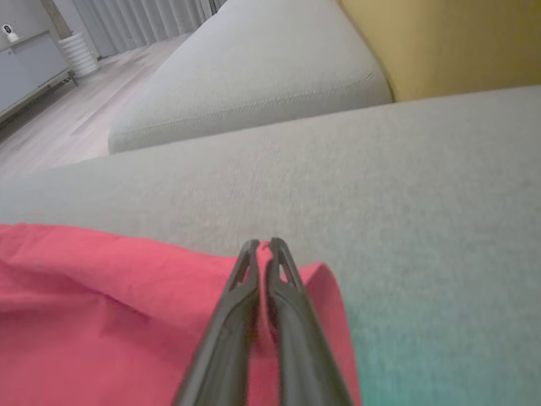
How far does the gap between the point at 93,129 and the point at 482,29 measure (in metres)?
1.839

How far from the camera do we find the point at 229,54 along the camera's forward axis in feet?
2.034

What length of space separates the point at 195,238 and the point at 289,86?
0.373 m

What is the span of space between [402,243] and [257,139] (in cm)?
18.8

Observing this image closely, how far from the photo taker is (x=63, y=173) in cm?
36.0

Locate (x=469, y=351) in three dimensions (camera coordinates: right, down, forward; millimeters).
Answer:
(85, 63, 114)

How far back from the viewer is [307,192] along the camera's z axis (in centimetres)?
20.8

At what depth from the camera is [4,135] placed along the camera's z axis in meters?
2.045

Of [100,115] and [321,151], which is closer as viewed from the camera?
[321,151]

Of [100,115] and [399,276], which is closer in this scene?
[399,276]

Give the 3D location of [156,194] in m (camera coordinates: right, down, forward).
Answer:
(-0.105, -0.008, 0.253)

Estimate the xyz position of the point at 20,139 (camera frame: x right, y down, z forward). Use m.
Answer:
(-1.747, -0.447, 1.861)

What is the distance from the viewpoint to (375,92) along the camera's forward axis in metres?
0.481

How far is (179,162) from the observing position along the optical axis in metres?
0.296

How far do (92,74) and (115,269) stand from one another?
3616 millimetres

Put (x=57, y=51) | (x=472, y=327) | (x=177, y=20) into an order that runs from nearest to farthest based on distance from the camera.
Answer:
1. (x=472, y=327)
2. (x=57, y=51)
3. (x=177, y=20)

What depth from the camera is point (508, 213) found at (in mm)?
161

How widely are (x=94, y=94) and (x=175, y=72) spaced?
2119 mm

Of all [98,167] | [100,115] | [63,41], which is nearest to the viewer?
[98,167]

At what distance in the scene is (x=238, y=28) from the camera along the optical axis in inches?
32.76

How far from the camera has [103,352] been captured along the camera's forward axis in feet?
0.432

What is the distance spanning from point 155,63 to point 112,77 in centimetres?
41.3

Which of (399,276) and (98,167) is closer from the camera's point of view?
(399,276)
